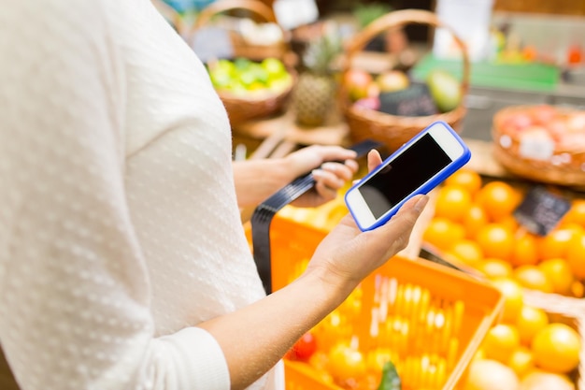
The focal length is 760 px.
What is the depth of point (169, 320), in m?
0.66
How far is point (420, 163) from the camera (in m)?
0.72
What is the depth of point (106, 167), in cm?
57.4
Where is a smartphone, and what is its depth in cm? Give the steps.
Location: (406, 175)
Endpoints: (352, 215), (458, 136)
Apparent span = √((458 − 352)² + (215 − 136)²) = 132 px
Physical span ≈ 12.6 cm
Depth = focal length × physical span ÷ apparent span = 760 × 12.6 ÷ 132 = 72.5 cm
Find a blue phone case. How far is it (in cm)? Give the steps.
Location: (423, 186)
Endpoints: (353, 218), (463, 141)
Apparent span = √((463 − 353)² + (218 − 141)²) = 134 px
Physical span ≈ 12.2 cm
Depth = focal length × physical span ÷ apparent span = 760 × 12.2 ÷ 134 = 69.2 cm
